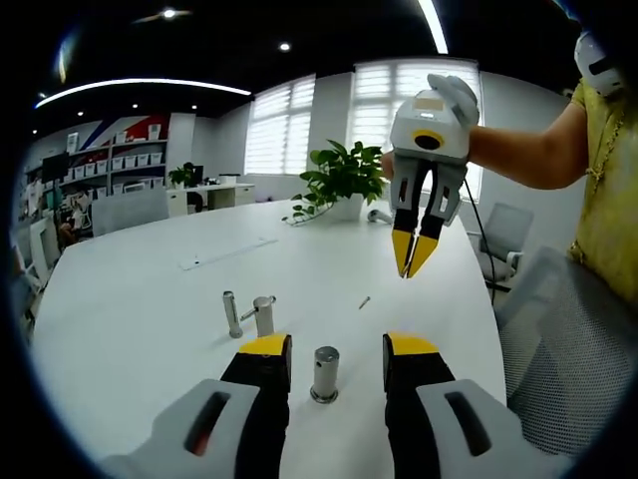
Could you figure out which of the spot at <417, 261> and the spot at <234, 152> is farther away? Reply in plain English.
The spot at <234, 152>, I'd say.

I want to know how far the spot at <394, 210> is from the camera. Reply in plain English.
About 21.4 cm.

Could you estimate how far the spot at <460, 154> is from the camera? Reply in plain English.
About 15.3 cm from the camera.

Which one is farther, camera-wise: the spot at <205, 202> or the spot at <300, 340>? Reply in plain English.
I think the spot at <205, 202>.

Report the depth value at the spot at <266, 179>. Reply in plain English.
It's about 355.7 cm away.

